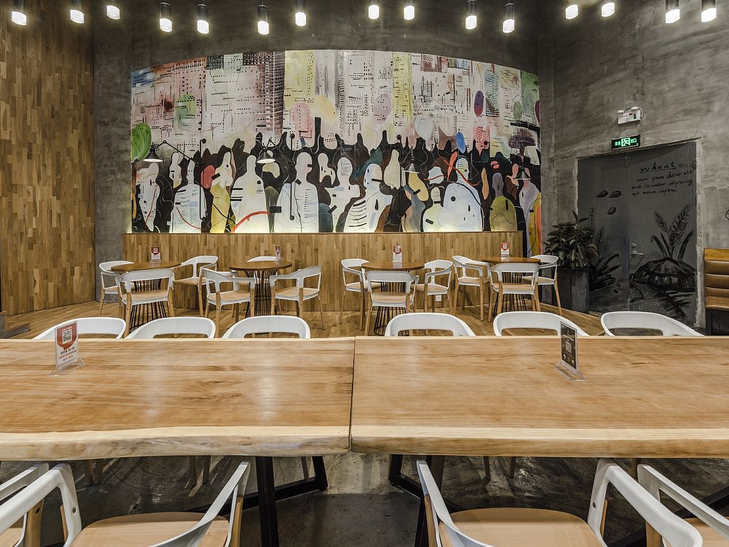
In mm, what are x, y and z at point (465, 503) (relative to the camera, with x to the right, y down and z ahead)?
(486, 1116, 1950)

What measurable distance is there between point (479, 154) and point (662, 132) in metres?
2.54

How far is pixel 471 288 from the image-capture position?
22.0 feet

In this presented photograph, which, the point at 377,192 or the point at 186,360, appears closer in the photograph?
the point at 186,360

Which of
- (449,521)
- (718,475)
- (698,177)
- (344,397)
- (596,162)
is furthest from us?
(596,162)

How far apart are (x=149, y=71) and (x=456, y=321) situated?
23.6 ft

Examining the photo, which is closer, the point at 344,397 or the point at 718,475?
the point at 344,397

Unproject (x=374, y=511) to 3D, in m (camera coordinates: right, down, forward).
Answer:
(0.04, 1.14, 1.91)

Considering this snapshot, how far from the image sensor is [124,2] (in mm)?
6754

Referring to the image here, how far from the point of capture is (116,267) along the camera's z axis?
205 inches

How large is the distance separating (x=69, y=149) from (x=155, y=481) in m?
6.52

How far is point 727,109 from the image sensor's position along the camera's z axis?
514 cm

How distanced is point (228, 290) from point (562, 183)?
233 inches

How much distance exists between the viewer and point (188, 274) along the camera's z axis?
21.2ft

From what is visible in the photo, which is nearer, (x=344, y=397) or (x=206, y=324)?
(x=344, y=397)

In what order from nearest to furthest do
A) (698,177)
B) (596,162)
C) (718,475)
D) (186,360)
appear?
(186,360) → (718,475) → (698,177) → (596,162)

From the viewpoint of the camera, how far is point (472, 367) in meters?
1.52

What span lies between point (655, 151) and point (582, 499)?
5749 millimetres

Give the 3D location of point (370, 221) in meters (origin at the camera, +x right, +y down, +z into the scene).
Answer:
(0.10, -0.86, 6.61)

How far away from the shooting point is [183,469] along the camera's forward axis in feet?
7.29

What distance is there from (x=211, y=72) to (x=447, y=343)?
261 inches

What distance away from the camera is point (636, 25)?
236 inches

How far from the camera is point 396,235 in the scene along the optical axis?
21.0 feet
